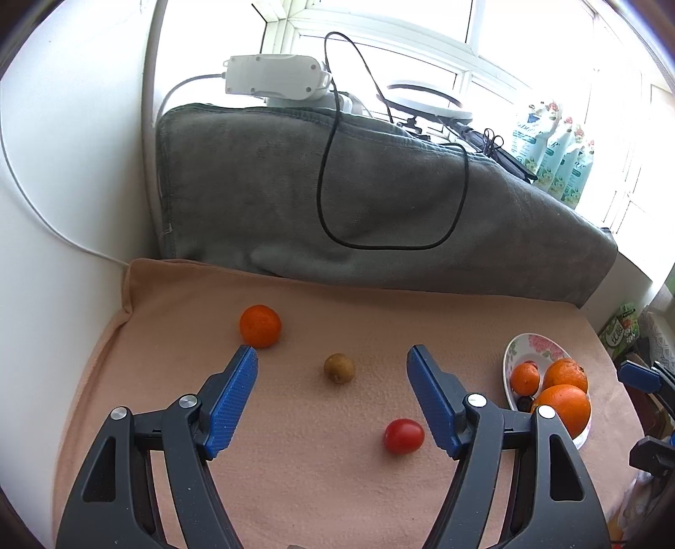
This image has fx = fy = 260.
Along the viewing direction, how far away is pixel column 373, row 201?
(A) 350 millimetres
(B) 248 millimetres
B
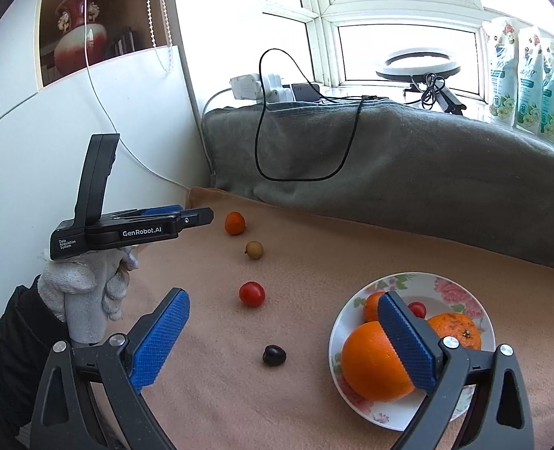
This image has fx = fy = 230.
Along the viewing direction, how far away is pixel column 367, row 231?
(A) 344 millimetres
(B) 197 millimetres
A
